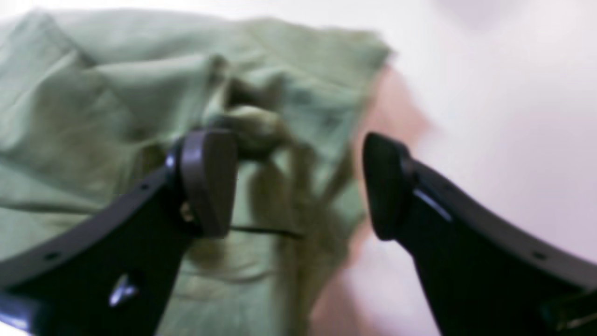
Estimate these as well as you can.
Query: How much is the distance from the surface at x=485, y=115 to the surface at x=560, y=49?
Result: About 63 millimetres, straight-line.
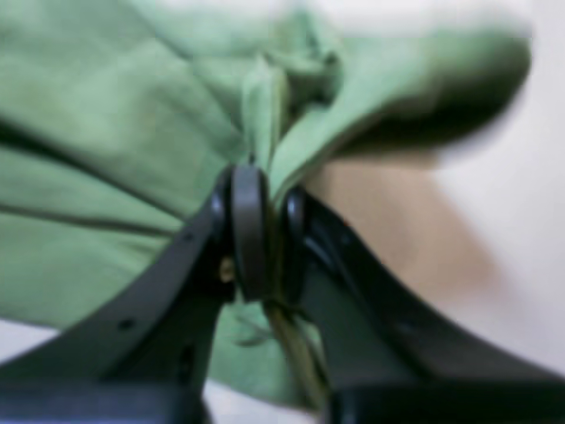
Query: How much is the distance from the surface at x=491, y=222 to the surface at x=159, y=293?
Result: About 192 millimetres, straight-line.
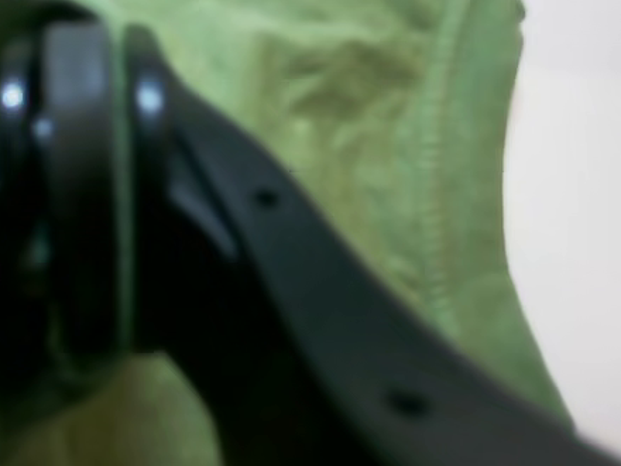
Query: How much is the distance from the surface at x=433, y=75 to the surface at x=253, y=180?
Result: About 162 millimetres, straight-line.
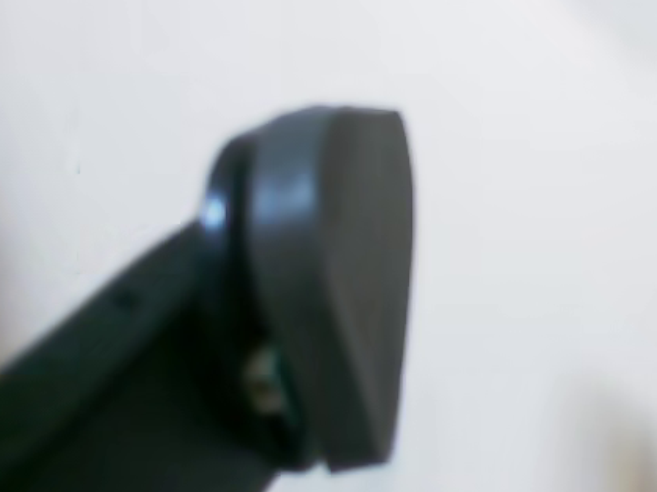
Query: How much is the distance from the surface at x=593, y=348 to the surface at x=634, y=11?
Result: About 80 millimetres, straight-line.
